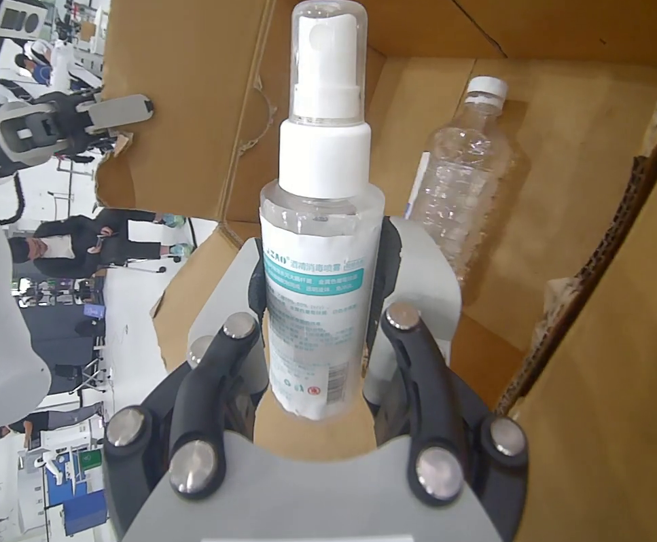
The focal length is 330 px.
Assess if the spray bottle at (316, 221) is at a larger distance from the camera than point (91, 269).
Nope
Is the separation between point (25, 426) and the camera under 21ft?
Yep
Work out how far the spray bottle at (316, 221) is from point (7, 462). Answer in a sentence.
The real-world distance between the spray bottle at (316, 221) and point (7, 462) is approximately 22ft.
